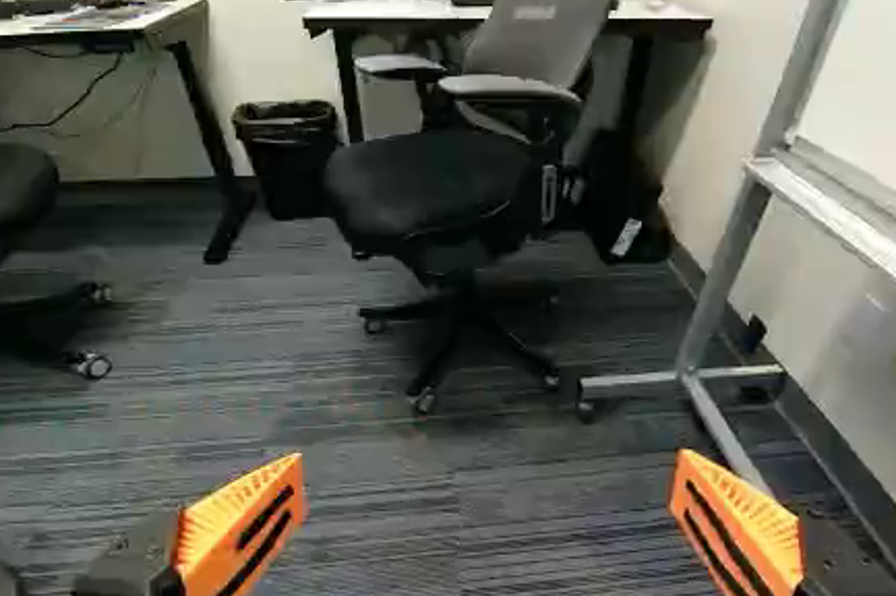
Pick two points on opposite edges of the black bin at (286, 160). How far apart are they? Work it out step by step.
Real size ≈ 45.1 cm
Edge pixels: (286, 102), (286, 218)
Size in pixels = 218 − 102 = 116 px
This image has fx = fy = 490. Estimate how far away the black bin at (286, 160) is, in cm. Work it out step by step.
Depth = focal length × real size / size in pixels = 490 × 45.1 / 116 = 190.5 cm
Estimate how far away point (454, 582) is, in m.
0.959
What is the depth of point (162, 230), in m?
1.998
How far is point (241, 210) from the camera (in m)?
2.079
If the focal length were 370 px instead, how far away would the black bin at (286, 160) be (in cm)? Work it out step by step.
Depth = focal length × real size / size in pixels = 370 × 45.1 / 116 = 143.9 cm
